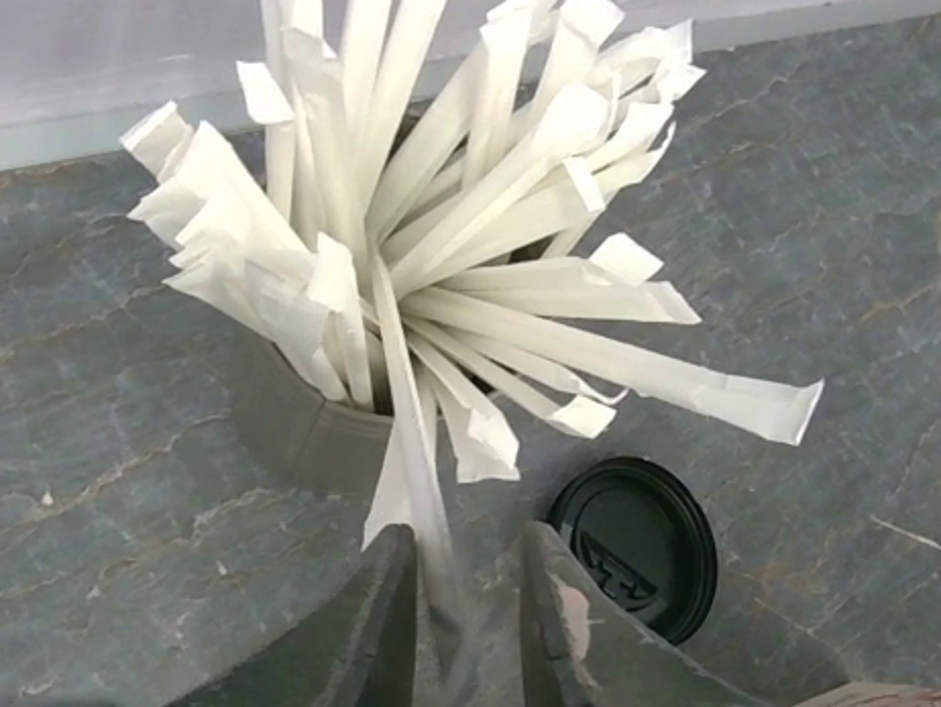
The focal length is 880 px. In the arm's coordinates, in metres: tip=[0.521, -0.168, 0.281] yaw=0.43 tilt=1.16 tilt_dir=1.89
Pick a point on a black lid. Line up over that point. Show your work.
Black lid: at (626, 516)
Spot straight below the gripper: (322, 625)
Offset right in the picture ≈ 0.145 m
Offset up in the picture ≈ 0.054 m
Picture right, in the arm's axes = (cos(yaw), sin(yaw)) = (cos(0.43), sin(0.43)) = (0.909, 0.417)
Picture up, in the arm's axes = (-sin(yaw), cos(yaw)) = (-0.417, 0.909)
Move = offset right · picture right + offset up · picture up = 0.145 · (0.909, 0.417) + 0.054 · (-0.417, 0.909) = (0.109, 0.110) m
Target = tip + move = (0.521, -0.168) + (0.109, 0.110) = (0.630, -0.058) m
Distance to move = √(0.109² + 0.110²) = 0.155 m
Already lined up (within 0.02 m)? 0.155 ≥ 0.02, so no
